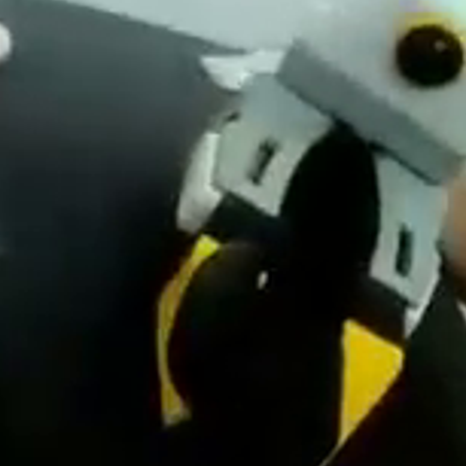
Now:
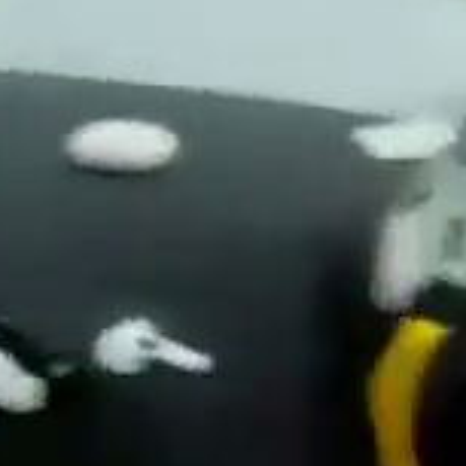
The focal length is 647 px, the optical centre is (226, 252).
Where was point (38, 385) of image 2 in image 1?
out of view
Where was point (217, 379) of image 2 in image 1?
out of view
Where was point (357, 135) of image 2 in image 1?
[207, 62]
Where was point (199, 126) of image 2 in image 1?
[43, 31]
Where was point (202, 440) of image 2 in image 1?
out of view
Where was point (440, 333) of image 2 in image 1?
[233, 254]
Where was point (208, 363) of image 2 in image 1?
out of view
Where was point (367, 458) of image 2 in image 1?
[145, 379]
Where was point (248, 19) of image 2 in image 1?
out of view
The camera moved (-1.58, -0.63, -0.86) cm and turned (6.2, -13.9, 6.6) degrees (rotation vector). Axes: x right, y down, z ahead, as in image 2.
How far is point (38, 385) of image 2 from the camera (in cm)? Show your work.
In image 1: out of view, so can't triangulate
Depth ~ 18.2 cm
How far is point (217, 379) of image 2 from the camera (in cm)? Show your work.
In image 1: out of view, so can't triangulate
Depth ~ 20.6 cm
